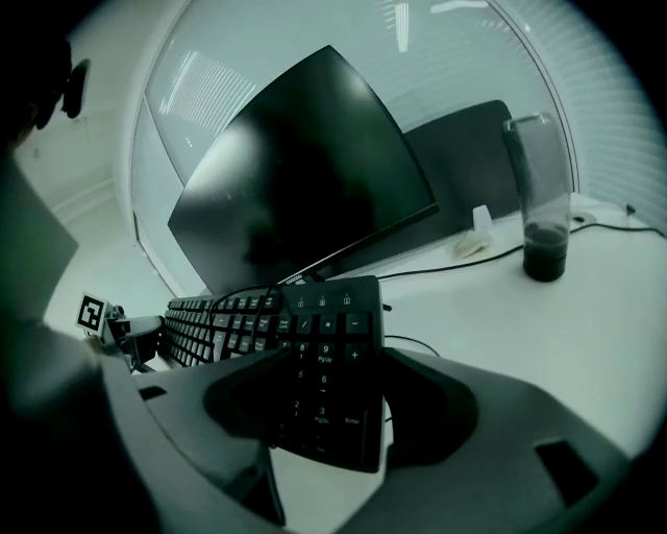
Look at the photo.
How far is the spot at pixel 260,265 from where the picture was taken? Use a full sentence.
Answer:
Measured from the camera, the spot at pixel 260,265 is 0.332 m away.
As seen in the photo, which lies farther from the camera: the spot at pixel 446,344 or the keyboard near 323,340? Use a full sentence.
Answer:
Comparing the spot at pixel 446,344 with the keyboard near 323,340, the object at greater depth is the spot at pixel 446,344.
ok so the spot at pixel 442,314 and the spot at pixel 237,196, which one is further away from the camera in this shot
Use a full sentence.
Answer:
Of the pair the spot at pixel 442,314 and the spot at pixel 237,196, the one farther out is the spot at pixel 237,196.
Tell me how far into the scene the spot at pixel 329,315 sits, measured from the camera. Use a full sentence.
Answer:
Seen from the camera, the spot at pixel 329,315 lies at a depth of 0.097 m.
Please determine how far apart the spot at pixel 237,196 and the keyboard near 323,340 are. Reply in plain English.
Answer:
Straight-line distance, the spot at pixel 237,196 to the keyboard near 323,340: 0.318 m.
